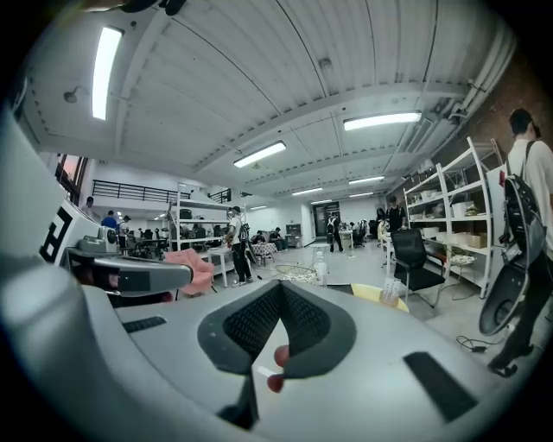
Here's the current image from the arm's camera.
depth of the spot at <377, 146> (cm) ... 258.2
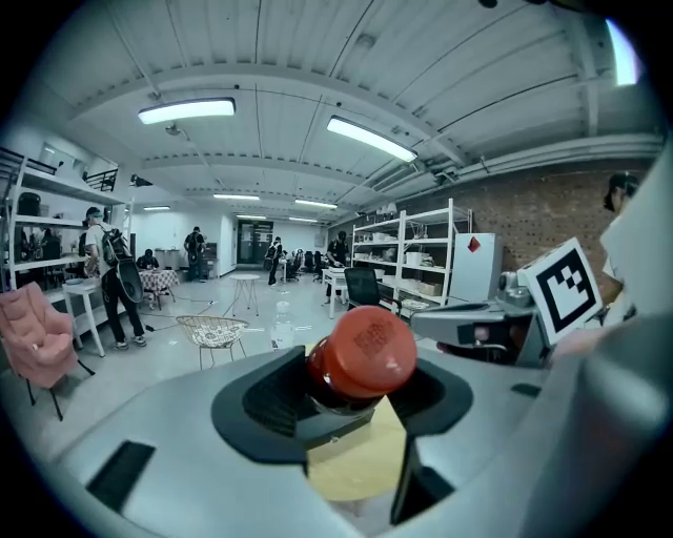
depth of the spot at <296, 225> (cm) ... 549.9
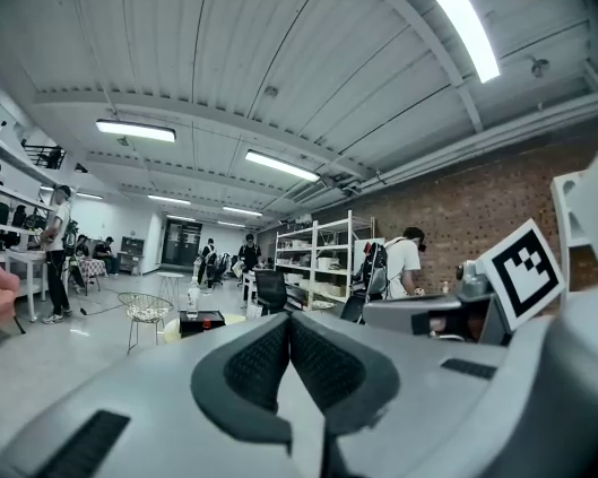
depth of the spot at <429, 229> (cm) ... 221.8
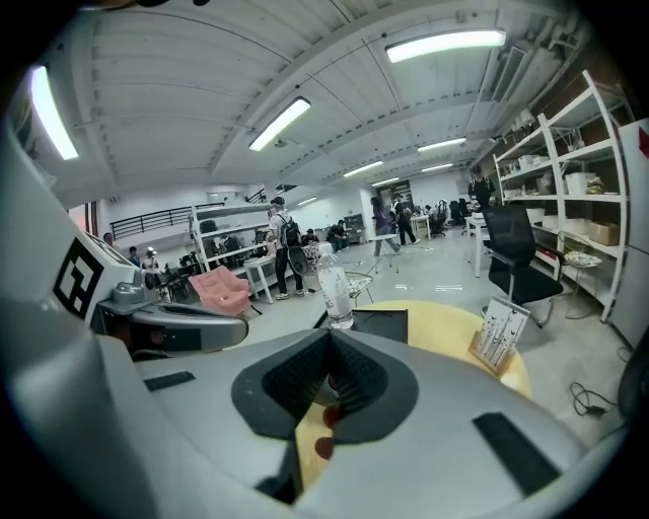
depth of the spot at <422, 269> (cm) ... 254.2
